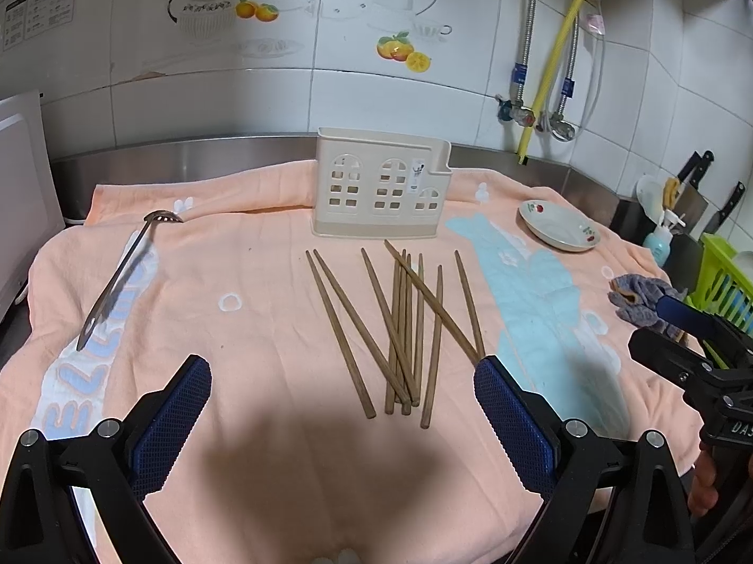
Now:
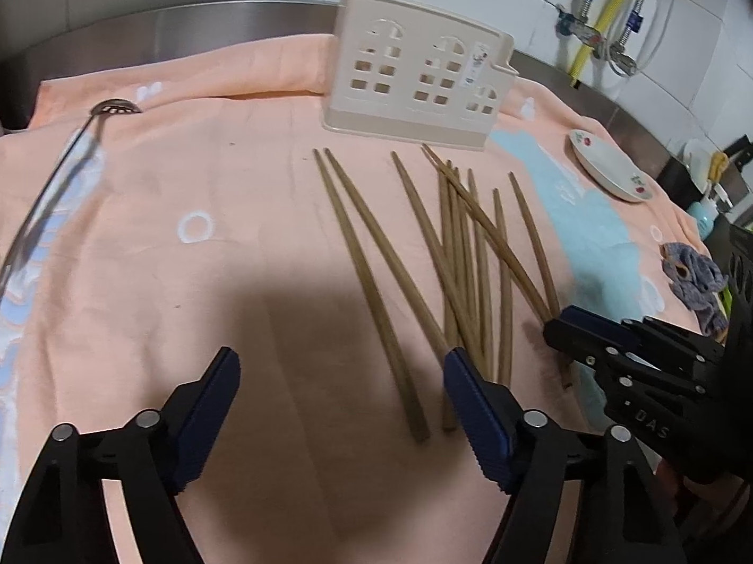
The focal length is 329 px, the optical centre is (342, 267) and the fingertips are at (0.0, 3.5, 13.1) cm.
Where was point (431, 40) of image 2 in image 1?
[380, 164]
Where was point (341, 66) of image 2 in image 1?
[320, 190]
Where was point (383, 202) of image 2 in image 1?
[353, 285]
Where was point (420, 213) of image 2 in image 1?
[377, 290]
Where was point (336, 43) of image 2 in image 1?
[317, 170]
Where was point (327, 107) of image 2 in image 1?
[315, 219]
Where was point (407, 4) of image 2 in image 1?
[360, 141]
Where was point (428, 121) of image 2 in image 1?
[387, 222]
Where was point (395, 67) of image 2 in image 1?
[358, 187]
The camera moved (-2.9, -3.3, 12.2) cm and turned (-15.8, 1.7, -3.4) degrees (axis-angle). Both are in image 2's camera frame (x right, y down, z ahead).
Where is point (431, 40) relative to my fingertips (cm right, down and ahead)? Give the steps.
In image 1: (380, 164)
Lens distortion: too large to triangulate
Estimated depth ≈ 22.9 cm
Right of the camera ≈ 7.8 cm
Down from the camera ≈ -19.8 cm
From the fingertips = (right, down, depth) - fingertips = (7.8, -19.8, 22.9) - (0.0, 3.5, 13.1) = (7.8, -23.3, 9.8) cm
Between the fingers? no
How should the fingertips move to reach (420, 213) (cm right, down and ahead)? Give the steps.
In image 1: (377, 290)
Lens distortion: small
With the camera's turn undone = (377, 290) rotated by (15.8, -1.7, 3.4) degrees = (369, 200)
Parallax in x = 369 - 420 = -51 px
Pixels from centre = 369 - 342 = 27 px
Depth = (focal length × move right - pixels from centre × move ahead) / parallax = (329 × (-2.9) - 27 × 12.2) / (-51) = (-954.1 - 329.4) / (-51) = -1283.5 / (-51) = 25.2 cm
Right of the camera ≈ 6.2 cm
Down from the camera ≈ -4.2 cm
From the fingertips = (right, down, depth) - fingertips = (6.2, -4.2, 25.2) - (0.0, 3.5, 13.1) = (6.2, -7.7, 12.1) cm
Between the fingers? no
